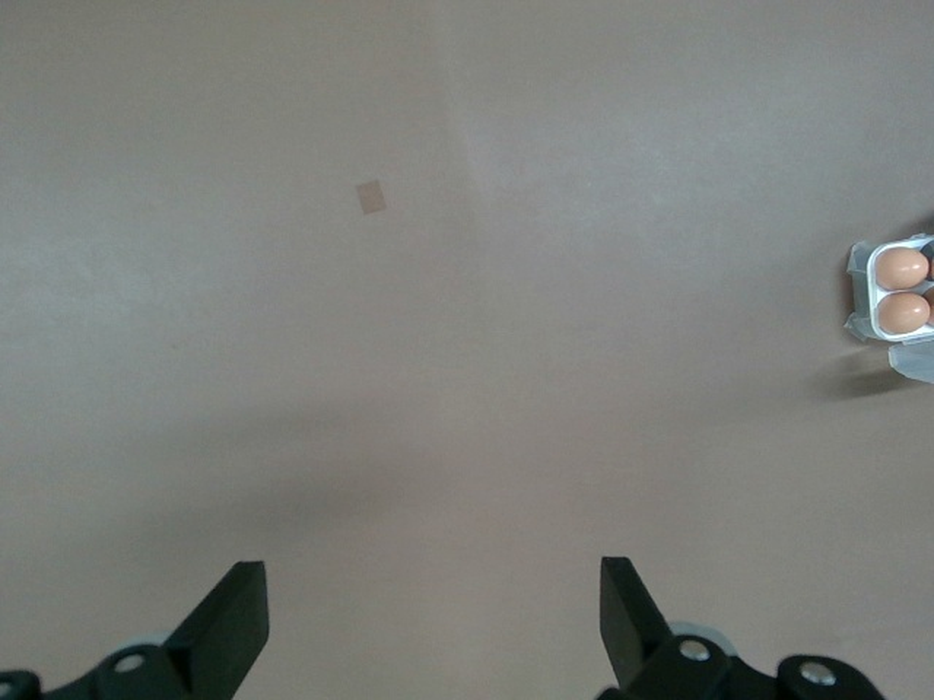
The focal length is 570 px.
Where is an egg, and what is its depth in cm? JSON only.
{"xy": [902, 269], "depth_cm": 54.0}
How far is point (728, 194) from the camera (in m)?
0.569
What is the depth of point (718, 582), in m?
0.624
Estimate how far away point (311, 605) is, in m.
0.613
